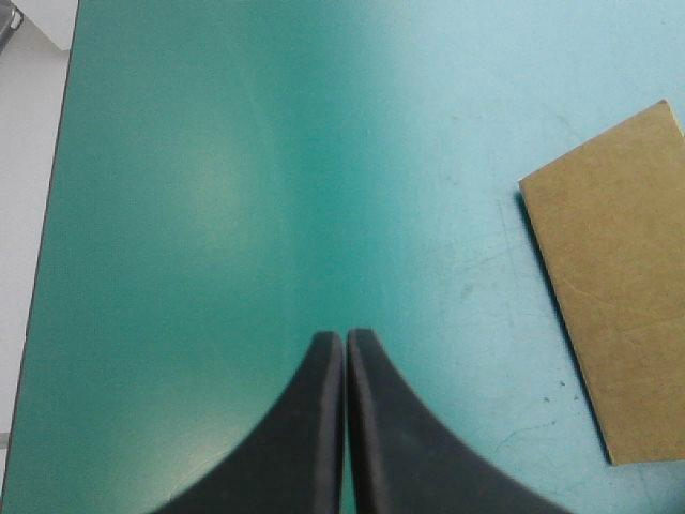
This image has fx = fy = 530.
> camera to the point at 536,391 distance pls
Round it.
About 33 cm from the camera.
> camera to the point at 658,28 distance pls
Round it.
About 39 cm from the camera.
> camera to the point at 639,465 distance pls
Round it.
About 30 cm from the camera.
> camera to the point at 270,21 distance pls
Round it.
About 46 cm from the camera.
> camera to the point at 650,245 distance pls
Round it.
About 29 cm from the camera.
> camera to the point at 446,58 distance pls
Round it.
About 42 cm from the camera.
